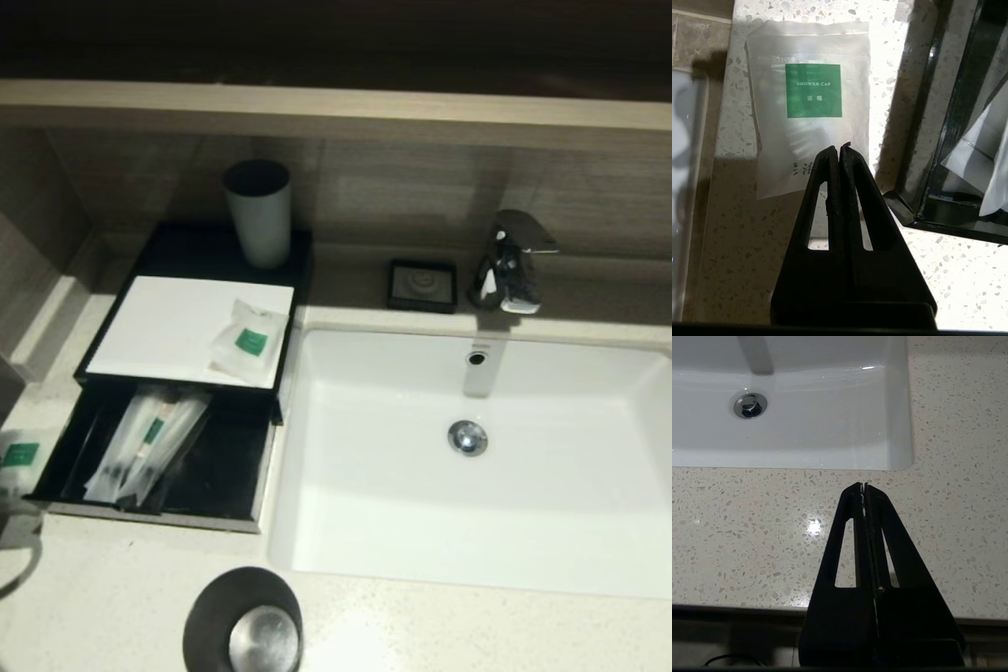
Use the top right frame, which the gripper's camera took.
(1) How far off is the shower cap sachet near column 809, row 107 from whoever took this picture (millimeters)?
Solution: 160 millimeters.
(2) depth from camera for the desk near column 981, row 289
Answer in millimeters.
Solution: 214 millimeters.
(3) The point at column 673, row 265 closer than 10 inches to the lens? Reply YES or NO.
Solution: NO.
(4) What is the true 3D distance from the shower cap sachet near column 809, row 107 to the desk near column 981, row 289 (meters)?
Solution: 0.169 meters.
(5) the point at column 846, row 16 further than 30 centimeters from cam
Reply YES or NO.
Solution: NO.
